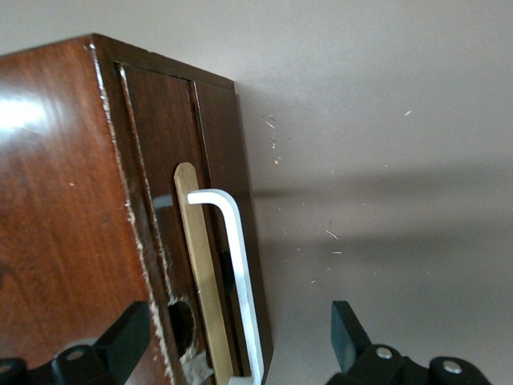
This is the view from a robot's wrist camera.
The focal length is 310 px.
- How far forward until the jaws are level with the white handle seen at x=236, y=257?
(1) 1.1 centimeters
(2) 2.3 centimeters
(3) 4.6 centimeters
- (3)
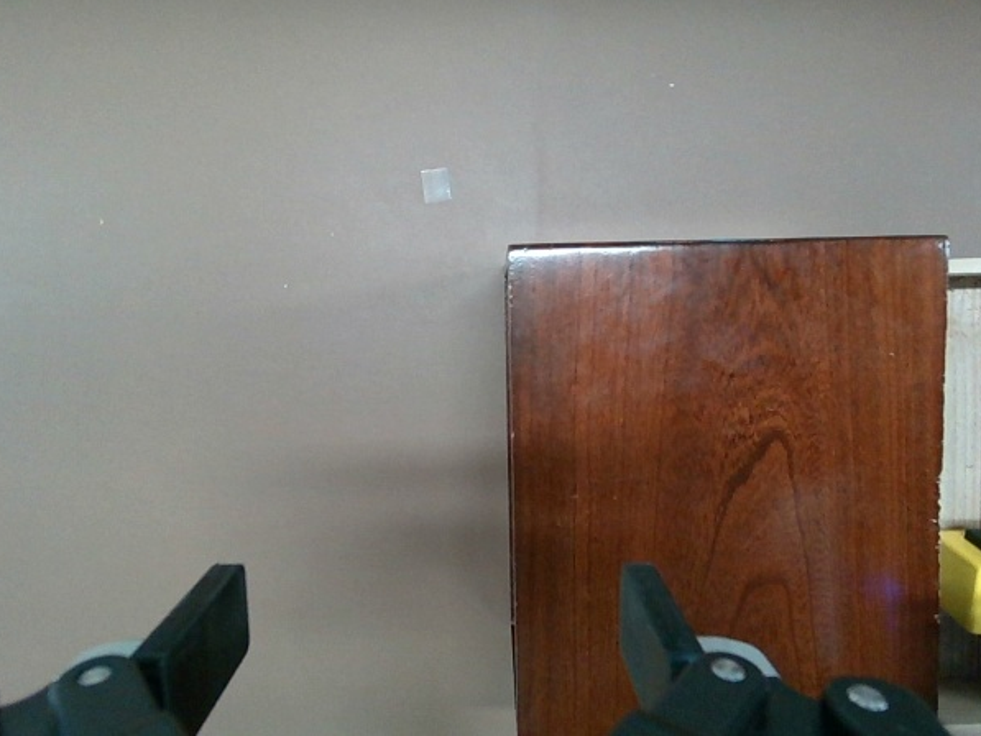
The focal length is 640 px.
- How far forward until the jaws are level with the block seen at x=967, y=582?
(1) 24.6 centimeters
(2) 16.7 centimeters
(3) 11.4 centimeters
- (1)
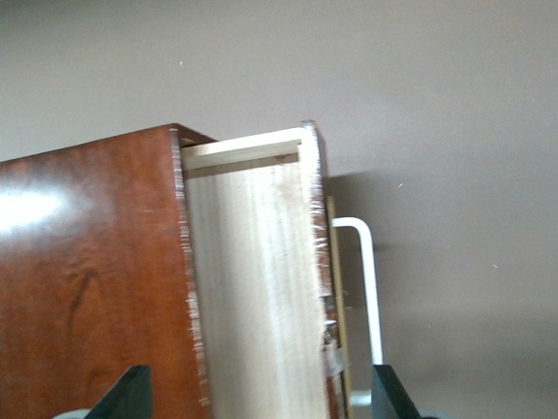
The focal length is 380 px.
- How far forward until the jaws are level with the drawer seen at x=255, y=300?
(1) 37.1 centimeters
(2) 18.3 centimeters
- (2)
